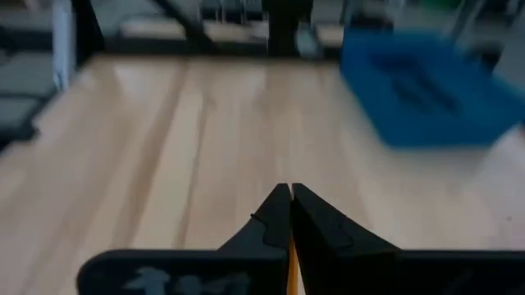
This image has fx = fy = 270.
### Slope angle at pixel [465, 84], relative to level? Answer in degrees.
79

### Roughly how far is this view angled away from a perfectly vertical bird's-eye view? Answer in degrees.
46

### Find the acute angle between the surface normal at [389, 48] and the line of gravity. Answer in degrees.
85

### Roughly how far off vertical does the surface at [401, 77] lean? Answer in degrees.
89

